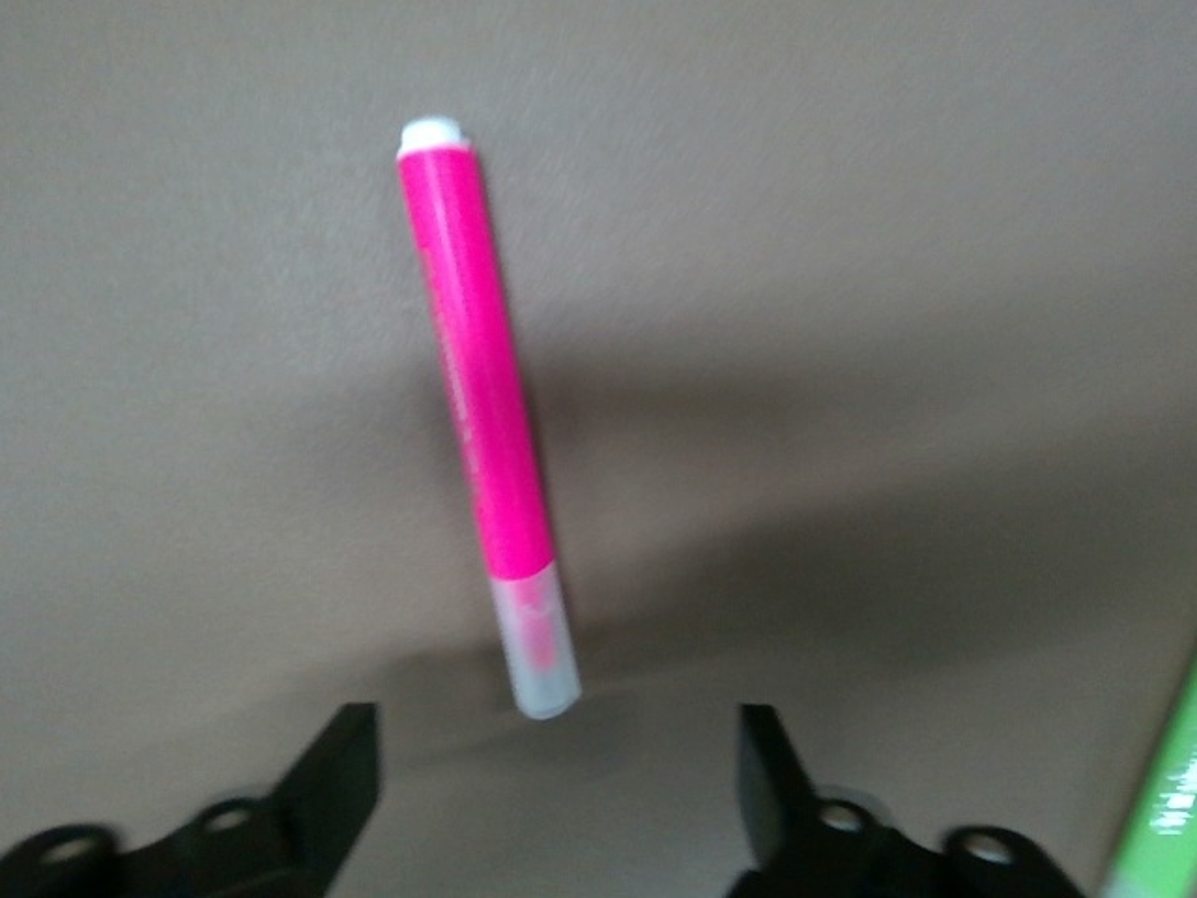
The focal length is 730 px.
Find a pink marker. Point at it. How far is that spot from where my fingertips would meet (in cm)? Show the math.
Where the fingertips would meet: pixel (558, 731), depth: about 16.4 cm
Pink marker: pixel (438, 163), depth: about 14.4 cm
Forward = object depth - fingertip depth = 14.4 - 16.4 = -2.0 cm
Right of the fingertips: about -2.3 cm
Down from the fingertips: about -12.1 cm
Distance = sqrt(forward^2 + right^2 + down^2) = sqrt((-2.0)^2 + (-2.3)^2 + (-12.1)^2) = 12.5 cm
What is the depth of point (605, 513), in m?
0.173
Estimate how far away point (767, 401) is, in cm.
16.9
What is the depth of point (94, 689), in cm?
17.7
